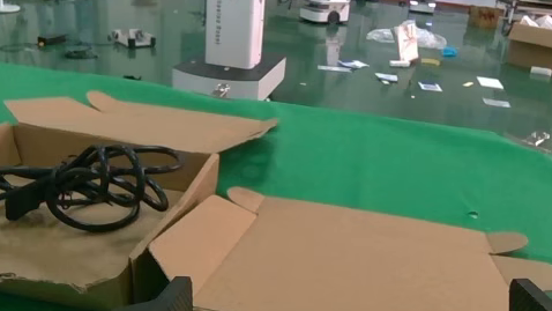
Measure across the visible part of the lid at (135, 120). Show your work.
Physical size ~ 30.9 cm
Endpoints: (7, 100), (251, 138)
Size in pixels = sqrt((251 - 7)**2 + (138 - 100)**2) = 247 px
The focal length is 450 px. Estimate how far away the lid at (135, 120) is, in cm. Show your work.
Depth = focal length * physical size / size in pixels = 450 * 30.9 / 247 = 56.3 cm
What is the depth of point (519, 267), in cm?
40.8
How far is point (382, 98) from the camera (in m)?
3.275
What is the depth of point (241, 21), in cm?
257.8
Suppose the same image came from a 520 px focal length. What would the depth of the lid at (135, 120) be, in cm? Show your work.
Depth = focal length * physical size / size in pixels = 520 * 30.9 / 247 = 65.1 cm
